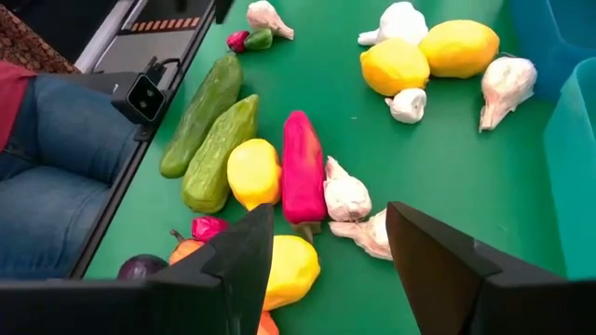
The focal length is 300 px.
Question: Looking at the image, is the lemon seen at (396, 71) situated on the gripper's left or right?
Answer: With the gripper as reference, the lemon seen at (396, 71) sits to the right.

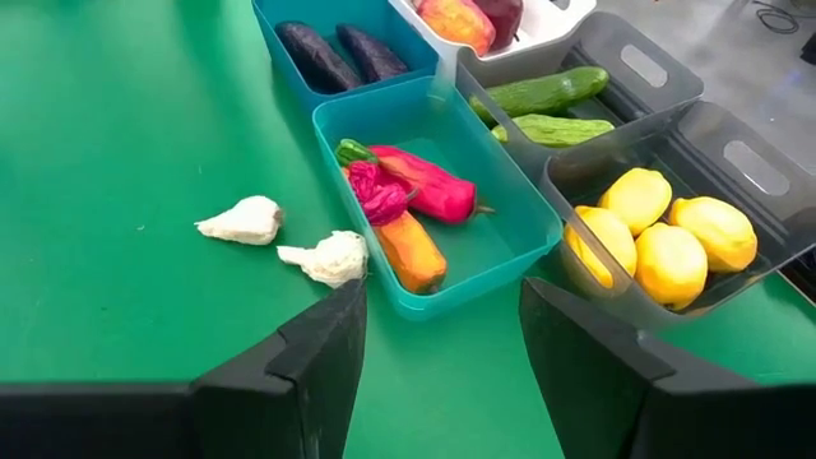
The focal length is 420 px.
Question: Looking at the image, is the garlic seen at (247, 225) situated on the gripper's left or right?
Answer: With the gripper as reference, the garlic seen at (247, 225) sits to the left.

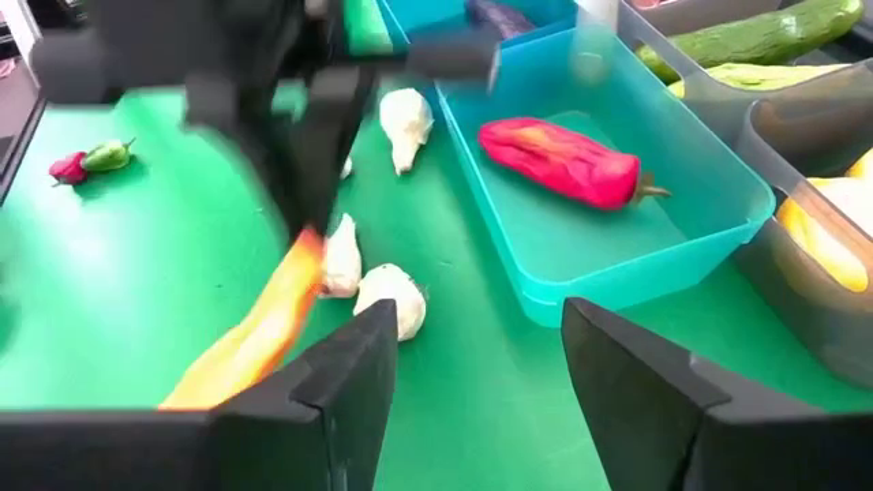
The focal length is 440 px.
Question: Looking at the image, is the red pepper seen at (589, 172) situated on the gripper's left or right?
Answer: With the gripper as reference, the red pepper seen at (589, 172) sits to the right.

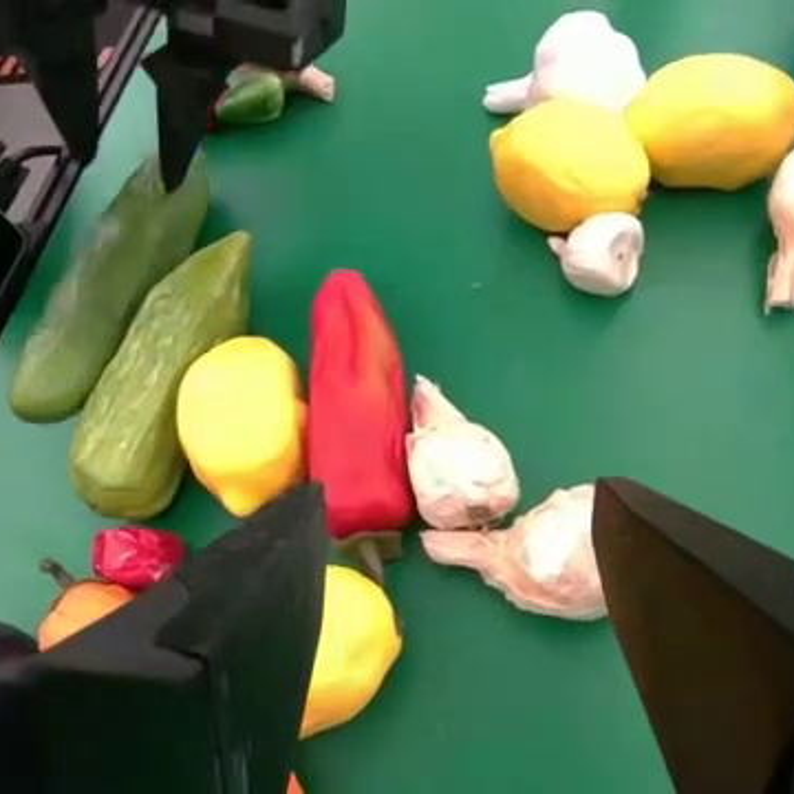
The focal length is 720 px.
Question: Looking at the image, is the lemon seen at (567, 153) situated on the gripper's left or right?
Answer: With the gripper as reference, the lemon seen at (567, 153) sits to the right.

